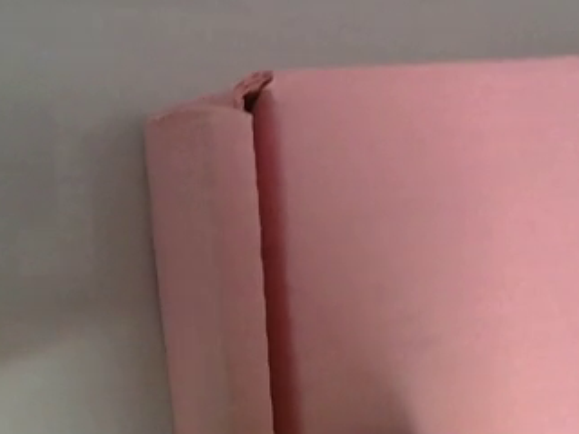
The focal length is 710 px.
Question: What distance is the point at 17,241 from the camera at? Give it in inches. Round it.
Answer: 4 in

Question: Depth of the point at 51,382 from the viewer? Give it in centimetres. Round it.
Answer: 11 cm

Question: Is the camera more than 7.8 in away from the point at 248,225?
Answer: no

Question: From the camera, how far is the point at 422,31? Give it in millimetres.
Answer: 136 mm

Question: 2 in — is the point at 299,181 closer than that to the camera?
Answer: no

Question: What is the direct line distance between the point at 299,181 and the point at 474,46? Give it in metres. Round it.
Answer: 0.07 m

